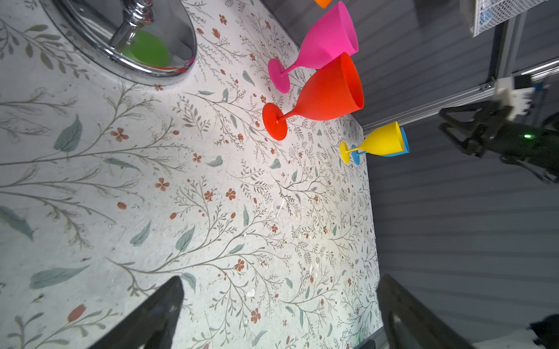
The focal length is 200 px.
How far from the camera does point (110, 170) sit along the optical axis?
194 millimetres

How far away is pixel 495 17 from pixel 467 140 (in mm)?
232

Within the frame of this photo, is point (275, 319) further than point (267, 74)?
No

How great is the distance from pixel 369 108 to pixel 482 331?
76.6 centimetres

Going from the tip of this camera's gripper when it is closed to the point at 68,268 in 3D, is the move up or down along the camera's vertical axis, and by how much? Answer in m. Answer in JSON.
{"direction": "down", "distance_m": 0.021}

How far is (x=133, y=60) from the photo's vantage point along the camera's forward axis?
21.3 cm

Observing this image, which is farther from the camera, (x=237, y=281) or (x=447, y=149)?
(x=447, y=149)

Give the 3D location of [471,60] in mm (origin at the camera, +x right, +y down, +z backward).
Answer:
(600, -334, -612)

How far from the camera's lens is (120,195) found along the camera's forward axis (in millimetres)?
195

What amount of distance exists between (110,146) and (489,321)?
3.112ft

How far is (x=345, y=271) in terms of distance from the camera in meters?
0.52

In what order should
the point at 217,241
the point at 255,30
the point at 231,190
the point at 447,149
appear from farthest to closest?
the point at 447,149 → the point at 255,30 → the point at 231,190 → the point at 217,241

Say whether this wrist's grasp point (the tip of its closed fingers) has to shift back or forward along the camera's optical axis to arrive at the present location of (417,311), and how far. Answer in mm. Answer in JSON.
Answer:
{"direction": "back", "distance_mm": 24}

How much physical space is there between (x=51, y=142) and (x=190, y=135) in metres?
0.12

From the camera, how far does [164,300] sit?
80 millimetres

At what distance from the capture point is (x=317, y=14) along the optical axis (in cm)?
51.8

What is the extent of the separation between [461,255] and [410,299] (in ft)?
2.62

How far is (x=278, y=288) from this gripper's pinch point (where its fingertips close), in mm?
268

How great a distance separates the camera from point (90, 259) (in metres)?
0.17

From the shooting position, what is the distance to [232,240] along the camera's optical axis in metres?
0.28

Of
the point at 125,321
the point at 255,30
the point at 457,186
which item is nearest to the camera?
the point at 125,321

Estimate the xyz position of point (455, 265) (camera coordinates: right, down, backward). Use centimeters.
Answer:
(57.0, 27.5, -63.5)

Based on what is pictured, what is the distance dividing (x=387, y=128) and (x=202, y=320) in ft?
1.97

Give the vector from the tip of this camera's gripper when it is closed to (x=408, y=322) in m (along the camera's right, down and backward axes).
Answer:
(0.048, 0.000, 0.022)

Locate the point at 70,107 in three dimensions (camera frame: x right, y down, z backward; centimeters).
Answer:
(-19.3, -5.8, -18.1)

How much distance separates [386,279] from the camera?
8.9cm

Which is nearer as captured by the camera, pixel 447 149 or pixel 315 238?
pixel 315 238
